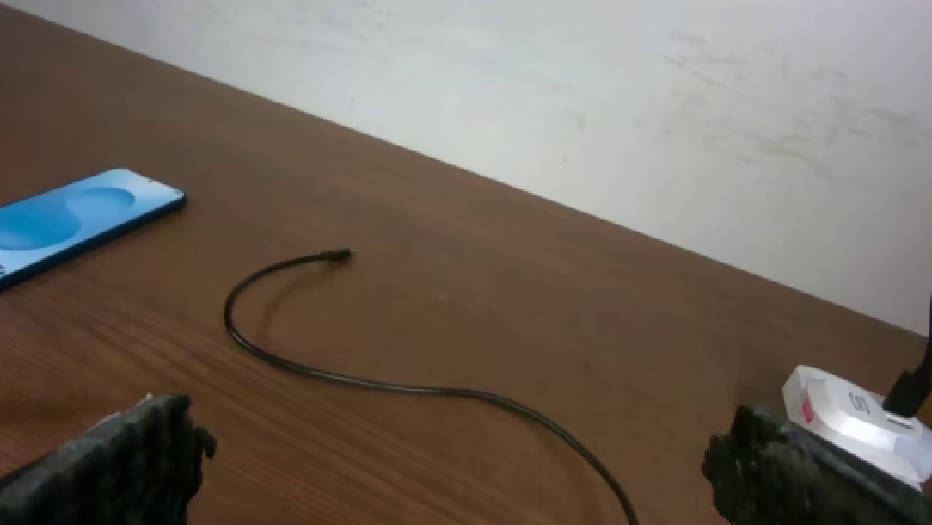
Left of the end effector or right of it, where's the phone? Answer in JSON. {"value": "left"}
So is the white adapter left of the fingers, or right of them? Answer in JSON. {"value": "right"}
